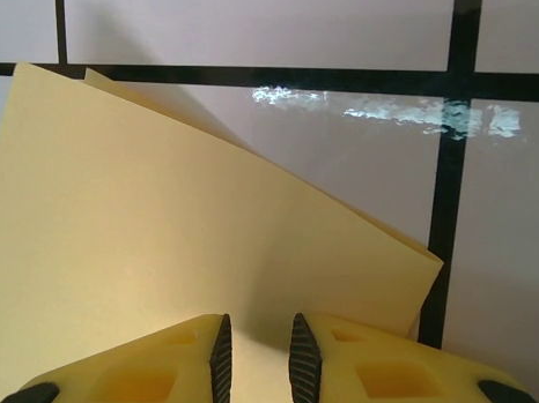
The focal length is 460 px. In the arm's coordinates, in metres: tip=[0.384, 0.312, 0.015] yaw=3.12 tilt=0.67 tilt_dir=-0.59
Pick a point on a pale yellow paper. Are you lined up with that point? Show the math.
Pale yellow paper: at (124, 223)
Spot straight below the gripper: (271, 332)
Gap right in the picture ≈ -0.038 m
Gap up in the picture ≈ 0.019 m
Picture right, in the arm's axes = (cos(yaw), sin(yaw)) = (cos(3.12), sin(3.12)) = (-1.000, 0.022)
Picture up, in the arm's axes = (-sin(yaw), cos(yaw)) = (-0.022, -1.000)
Move = gap right · picture right + gap up · picture up = -0.038 · (-1.000, 0.022) + 0.019 · (-0.022, -1.000) = (0.038, -0.020) m
New position = tip + move = (0.384, 0.312) + (0.038, -0.020) = (0.422, 0.292) m
Length of the move = √(0.038² + (-0.020)²) = 0.043 m
Lined up (within 0.02 m)? 0.043 ≥ 0.02, so no
